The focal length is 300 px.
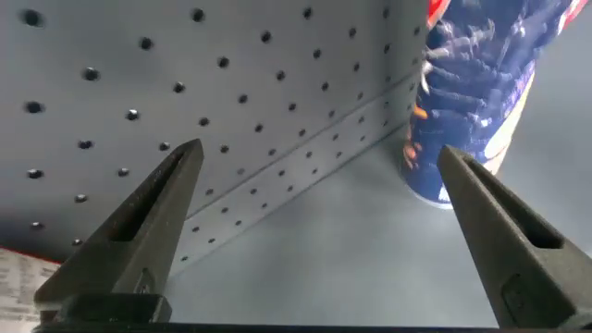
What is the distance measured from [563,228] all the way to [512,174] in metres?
0.046

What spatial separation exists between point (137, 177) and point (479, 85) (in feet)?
0.611

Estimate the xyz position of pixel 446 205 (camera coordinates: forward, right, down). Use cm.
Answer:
(22.5, 11.3, 2.6)

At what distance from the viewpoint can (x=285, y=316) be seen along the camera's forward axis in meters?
0.208

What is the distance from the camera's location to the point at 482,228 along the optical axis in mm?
96

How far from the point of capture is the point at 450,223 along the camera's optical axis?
0.220m

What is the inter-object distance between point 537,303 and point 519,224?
0.074 feet

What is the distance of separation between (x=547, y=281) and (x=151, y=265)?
0.100 metres

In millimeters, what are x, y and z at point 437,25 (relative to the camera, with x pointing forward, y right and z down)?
(149, 71, -73)

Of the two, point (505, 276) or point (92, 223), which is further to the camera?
point (92, 223)

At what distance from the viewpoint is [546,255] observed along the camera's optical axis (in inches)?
2.98

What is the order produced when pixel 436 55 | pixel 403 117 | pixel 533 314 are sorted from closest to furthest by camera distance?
1. pixel 533 314
2. pixel 436 55
3. pixel 403 117

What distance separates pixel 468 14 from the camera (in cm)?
13.4

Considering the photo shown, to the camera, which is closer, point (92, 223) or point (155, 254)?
point (155, 254)

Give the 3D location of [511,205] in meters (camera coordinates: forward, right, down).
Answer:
(0.092, 0.066, 0.011)

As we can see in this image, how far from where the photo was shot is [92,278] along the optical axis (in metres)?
0.067

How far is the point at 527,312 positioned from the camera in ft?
0.251

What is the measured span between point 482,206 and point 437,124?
10.1 centimetres

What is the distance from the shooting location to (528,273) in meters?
0.076

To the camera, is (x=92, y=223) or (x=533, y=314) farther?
(x=92, y=223)

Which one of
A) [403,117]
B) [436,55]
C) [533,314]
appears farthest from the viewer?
[403,117]

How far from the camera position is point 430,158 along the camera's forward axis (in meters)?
0.205

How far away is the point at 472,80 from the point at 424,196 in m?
0.103
